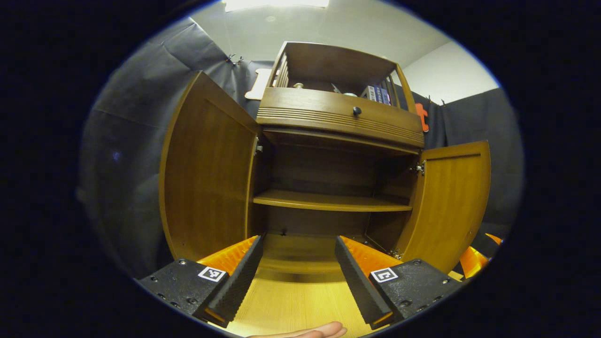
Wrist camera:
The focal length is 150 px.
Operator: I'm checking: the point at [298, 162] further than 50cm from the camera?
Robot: yes
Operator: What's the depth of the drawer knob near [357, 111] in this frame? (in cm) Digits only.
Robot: 37.2
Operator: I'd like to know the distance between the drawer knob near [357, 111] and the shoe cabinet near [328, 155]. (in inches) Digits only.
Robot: 14.9
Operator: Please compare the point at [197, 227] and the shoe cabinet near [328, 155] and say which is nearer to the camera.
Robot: point at [197, 227]
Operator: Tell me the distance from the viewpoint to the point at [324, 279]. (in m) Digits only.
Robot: 0.417
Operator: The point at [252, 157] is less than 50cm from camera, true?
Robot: yes
